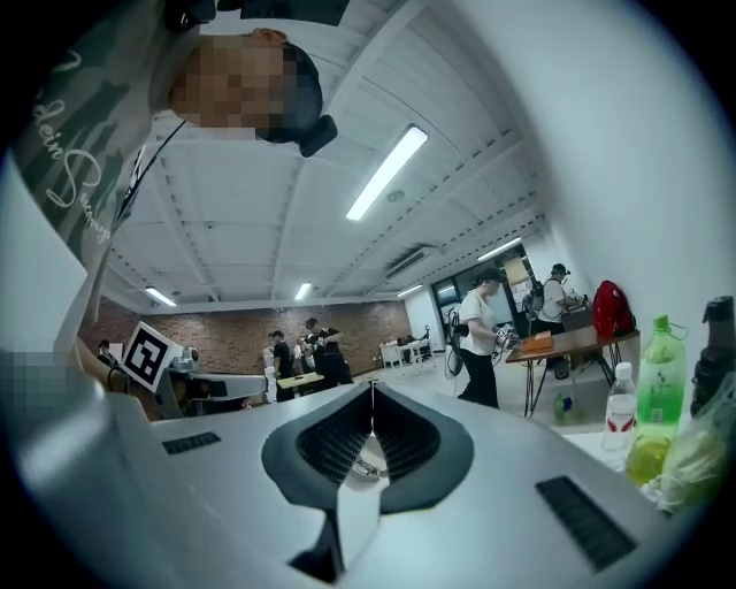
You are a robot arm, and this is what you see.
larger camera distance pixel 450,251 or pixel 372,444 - Pixel 450,251
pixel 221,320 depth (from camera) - 3.67 m
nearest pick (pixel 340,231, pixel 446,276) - Pixel 340,231
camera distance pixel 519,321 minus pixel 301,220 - 1.63 m
